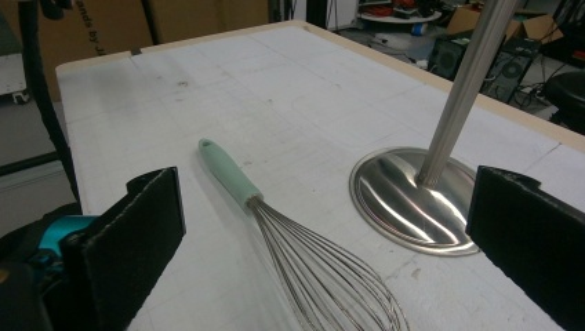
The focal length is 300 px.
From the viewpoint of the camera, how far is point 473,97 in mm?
227

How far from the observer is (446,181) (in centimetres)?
29.9

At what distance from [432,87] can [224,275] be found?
434mm

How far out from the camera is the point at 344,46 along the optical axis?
63.4 cm

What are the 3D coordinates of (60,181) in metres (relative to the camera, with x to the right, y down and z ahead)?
(-0.964, 0.068, 1.234)

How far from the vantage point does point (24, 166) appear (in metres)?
1.28

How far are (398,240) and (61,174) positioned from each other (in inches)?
57.93

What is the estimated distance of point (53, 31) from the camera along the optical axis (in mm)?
1599

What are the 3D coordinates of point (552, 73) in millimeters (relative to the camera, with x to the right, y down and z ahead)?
(1808, -635, 2069)

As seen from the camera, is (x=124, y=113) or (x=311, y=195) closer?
(x=311, y=195)

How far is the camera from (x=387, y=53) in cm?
236.3

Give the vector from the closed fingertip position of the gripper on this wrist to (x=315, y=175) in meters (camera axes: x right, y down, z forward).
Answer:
(0.016, 0.005, 0.209)

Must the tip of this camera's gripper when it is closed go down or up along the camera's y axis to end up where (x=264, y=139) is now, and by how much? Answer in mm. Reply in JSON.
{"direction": "up", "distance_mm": 38}

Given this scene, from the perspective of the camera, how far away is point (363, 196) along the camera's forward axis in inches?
11.54

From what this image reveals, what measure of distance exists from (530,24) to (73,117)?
2651 mm

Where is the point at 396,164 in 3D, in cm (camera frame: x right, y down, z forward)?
(11.4, 0.0, 32.6)

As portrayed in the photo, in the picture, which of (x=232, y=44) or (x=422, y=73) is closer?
(x=422, y=73)

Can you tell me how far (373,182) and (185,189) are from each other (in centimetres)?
19.2

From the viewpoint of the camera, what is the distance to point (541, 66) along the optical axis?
2176mm

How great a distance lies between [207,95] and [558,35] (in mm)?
2690

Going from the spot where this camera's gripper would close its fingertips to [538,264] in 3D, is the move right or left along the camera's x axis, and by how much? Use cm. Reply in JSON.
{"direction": "right", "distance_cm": 4.8}

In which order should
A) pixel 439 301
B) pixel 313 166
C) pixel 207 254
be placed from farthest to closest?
pixel 313 166 → pixel 207 254 → pixel 439 301

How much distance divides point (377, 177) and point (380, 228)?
0.06 meters

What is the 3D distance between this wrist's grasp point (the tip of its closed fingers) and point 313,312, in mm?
139

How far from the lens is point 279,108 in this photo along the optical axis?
1.424 ft

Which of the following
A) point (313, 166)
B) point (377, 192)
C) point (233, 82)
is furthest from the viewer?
point (233, 82)
